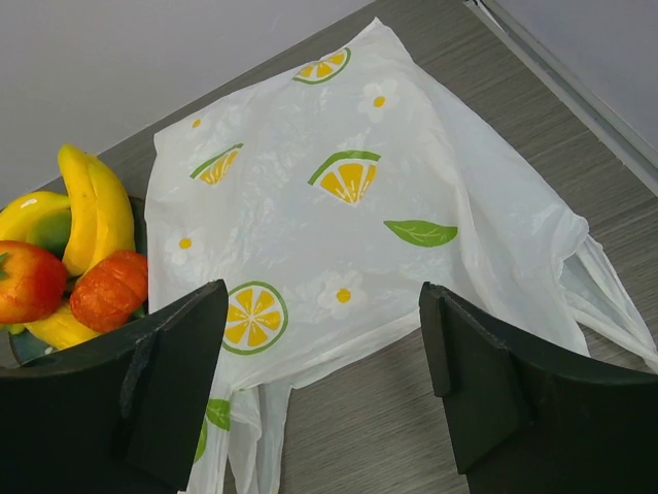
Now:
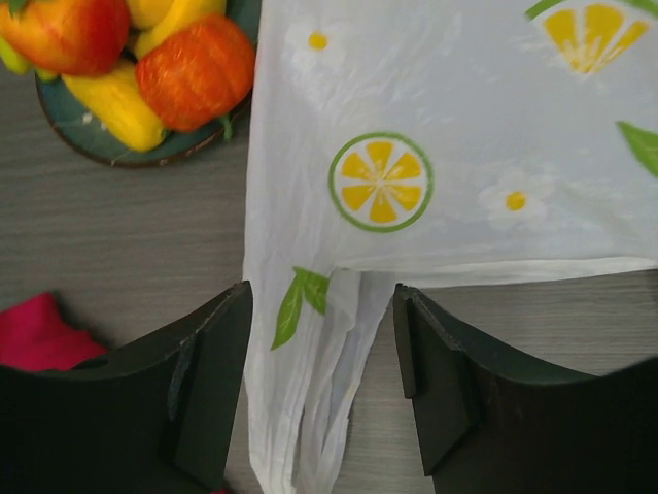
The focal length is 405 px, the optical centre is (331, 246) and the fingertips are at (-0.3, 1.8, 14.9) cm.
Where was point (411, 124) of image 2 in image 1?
[260, 271]
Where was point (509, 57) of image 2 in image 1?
[307, 209]
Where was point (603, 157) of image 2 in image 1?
[384, 245]
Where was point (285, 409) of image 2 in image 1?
out of view
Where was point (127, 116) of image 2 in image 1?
[70, 336]
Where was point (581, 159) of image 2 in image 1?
[372, 252]
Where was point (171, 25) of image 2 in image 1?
[91, 267]
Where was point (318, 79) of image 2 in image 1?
[191, 266]
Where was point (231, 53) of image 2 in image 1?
[128, 269]
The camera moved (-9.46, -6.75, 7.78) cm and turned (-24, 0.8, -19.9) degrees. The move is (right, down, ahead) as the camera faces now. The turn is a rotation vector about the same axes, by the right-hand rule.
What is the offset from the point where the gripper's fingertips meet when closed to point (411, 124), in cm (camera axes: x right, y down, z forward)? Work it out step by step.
In image 1: (260, 271)
Lens distortion: small
Without the rotation = (260, 271) rotated by (24, -0.8, 19.9) degrees = (275, 68)
Shift in x = 275 - 411 = -136 px
Pixels from centre = 275 - 331 = -56 px
Depth = (focal length × move right - pixels from centre × move ahead) / shift = (405 × (-9.46) - (-56) × 7.78) / (-136) = (-3831.3 - (-435.68)) / (-136) = -3395.62 / (-136) = 25.0 cm
Right of the camera = (x - centre x) × depth / focal length = (411 - 331) × 25.0 / 405 = 4.9 cm
Down from the camera = (y - centre y) × depth / focal length = (124 - 246) × 25.0 / 405 = -7.5 cm
From the fingertips = (right, down, depth) - fingertips = (4.9, -7.5, 25.0) - (-0.3, 1.8, 14.9) = (5.2, -9.3, 10.1) cm
Would closing now pinch that exact spot? no
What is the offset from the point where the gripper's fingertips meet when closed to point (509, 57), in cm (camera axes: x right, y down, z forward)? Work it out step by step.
In image 1: (307, 209)
Lens distortion: small
Without the rotation = (307, 209) rotated by (24, -0.8, 19.9) degrees = (346, 15)
Shift in x = 346 - 509 = -163 px
Pixels from centre = 346 - 331 = 15 px
Depth = (focal length × move right - pixels from centre × move ahead) / shift = (405 × (-9.46) - 15 × 7.78) / (-163) = (-3831.3 - 116.7) / (-163) = -3948 / (-163) = 24.2 cm
Right of the camera ≈ 10.8 cm
Down from the camera ≈ -11.5 cm
From the fingertips = (right, down, depth) - fingertips = (10.8, -11.5, 24.2) - (-0.3, 1.8, 14.9) = (11.1, -13.3, 9.3) cm
Would closing now pinch that exact spot? no
